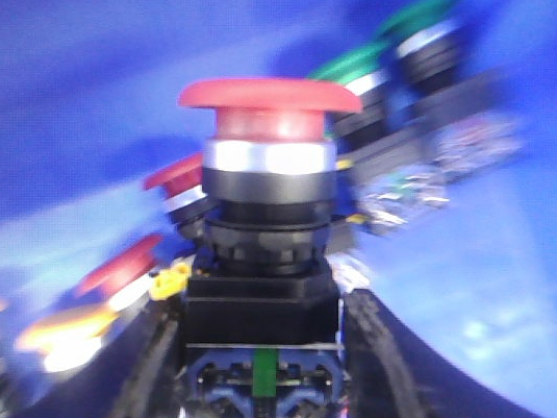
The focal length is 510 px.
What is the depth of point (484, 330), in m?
0.272
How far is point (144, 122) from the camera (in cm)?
26.1
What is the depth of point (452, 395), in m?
0.073
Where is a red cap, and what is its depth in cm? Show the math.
Position in the image: (257, 108)
Edges: (270, 78), (270, 140)
Size in the image = 140 - 78 = 62 px
Real size ≈ 1.2 cm
Depth = focal length · real size / size in the image = 510 · 1.2 / 62 = 9.9 cm
